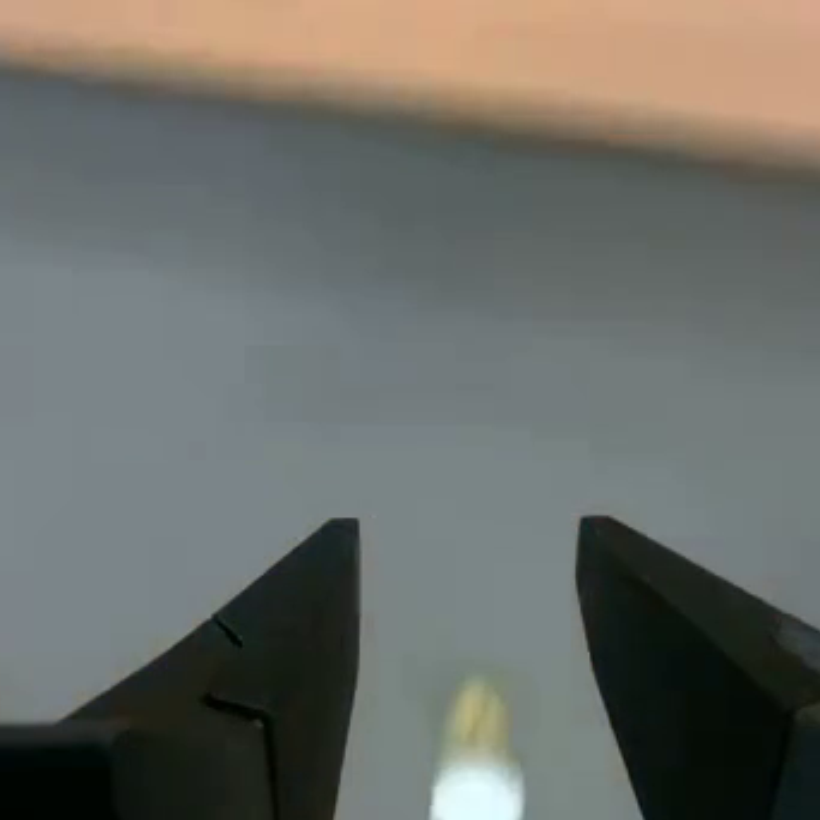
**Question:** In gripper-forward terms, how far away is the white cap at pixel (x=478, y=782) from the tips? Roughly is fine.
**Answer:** ~0.08 meters

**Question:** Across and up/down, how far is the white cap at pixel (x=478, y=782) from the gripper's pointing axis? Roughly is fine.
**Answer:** right: 0.01 meters and down: 0.12 meters

